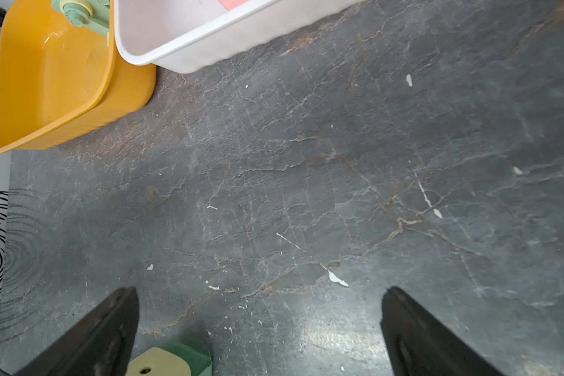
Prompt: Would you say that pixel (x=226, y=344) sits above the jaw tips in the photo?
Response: no

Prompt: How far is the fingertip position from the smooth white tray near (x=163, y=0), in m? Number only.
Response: 0.328

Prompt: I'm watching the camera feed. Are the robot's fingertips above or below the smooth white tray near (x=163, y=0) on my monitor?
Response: below

